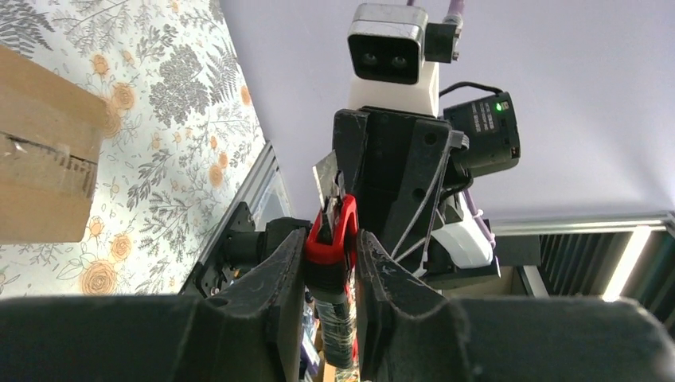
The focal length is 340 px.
By my estimate, point (337, 145) is 214 mm from the camera.
When point (119, 126) and point (409, 216) are compared by camera distance, the farther is point (119, 126).
Of point (295, 146) and point (571, 46), the camera is farther from point (295, 146).
The range from the camera to point (543, 150) is 740 mm.
The segment joining point (295, 146) and point (337, 145) has a length of 618 mm.
Point (42, 153) appears at a camera distance of 179 mm.
